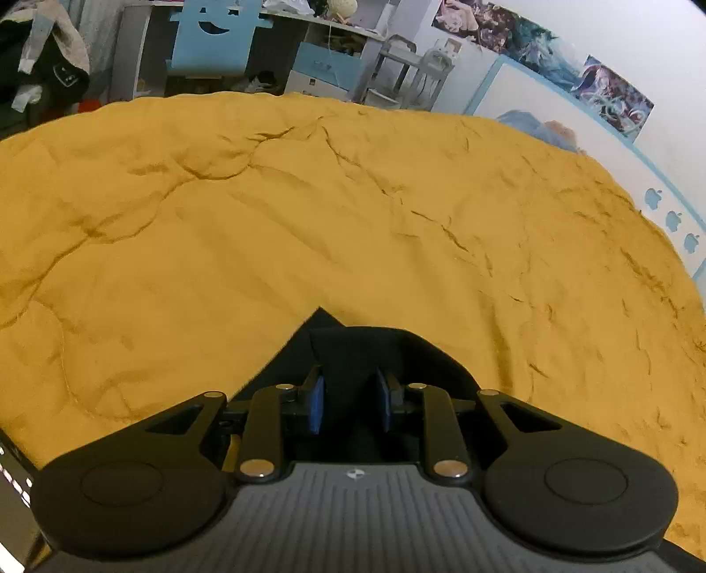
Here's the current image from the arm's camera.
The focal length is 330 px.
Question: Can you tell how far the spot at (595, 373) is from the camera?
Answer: approximately 12.1 inches

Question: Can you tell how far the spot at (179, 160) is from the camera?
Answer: approximately 9.2 inches

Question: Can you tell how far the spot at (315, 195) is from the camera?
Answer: approximately 11.5 inches

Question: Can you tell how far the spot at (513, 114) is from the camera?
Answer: approximately 40.0 inches

